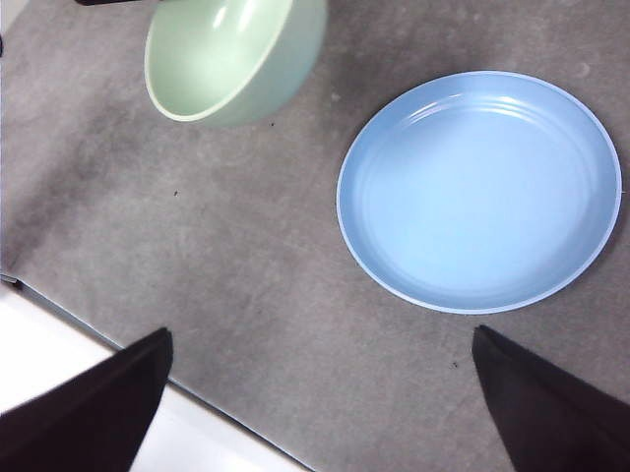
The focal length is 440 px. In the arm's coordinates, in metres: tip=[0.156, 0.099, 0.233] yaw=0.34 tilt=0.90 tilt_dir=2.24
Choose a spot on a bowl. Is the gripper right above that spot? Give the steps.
Bowl: at (231, 59)
Where the gripper would land: (439, 410)
Gap right in the image: about -0.107 m
Gap up in the image: about 0.235 m
Image right, in the arm's axes = (cos(yaw), sin(yaw)) = (cos(0.34), sin(0.34)) = (0.943, 0.333)
Image up, in the arm's axes = (-sin(yaw), cos(yaw)) = (-0.333, 0.943)
Move = gap right * image right + gap up * image up = -0.107 * (0.943, 0.333) + 0.235 * (-0.333, 0.943) = (-0.179, 0.186) m
Goal = tip + move = (0.156, 0.099) + (-0.179, 0.186) = (-0.023, 0.285) m
Length of the move = sqrt((-0.179)^2 + 0.186^2) = 0.258 m
Lined up (within 0.02 m)? 0.258 >= 0.02, so no
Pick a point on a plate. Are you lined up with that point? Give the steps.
Plate: at (482, 192)
Where the gripper would land: (439, 410)
Gap right in the image: about 0.052 m
Gap up in the image: about 0.157 m
Image right, in the arm's axes = (cos(yaw), sin(yaw)) = (cos(0.34), sin(0.34)) = (0.943, 0.333)
Image up, in the arm's axes = (-sin(yaw), cos(yaw)) = (-0.333, 0.943)
Move = gap right * image right + gap up * image up = 0.052 * (0.943, 0.333) + 0.157 * (-0.333, 0.943) = (-0.003, 0.165) m
Goal = tip + move = (0.156, 0.099) + (-0.003, 0.165) = (0.153, 0.264) m
Length of the move = sqrt((-0.003)^2 + 0.165^2) = 0.165 m
Lined up (within 0.02 m)? 0.165 >= 0.02, so no
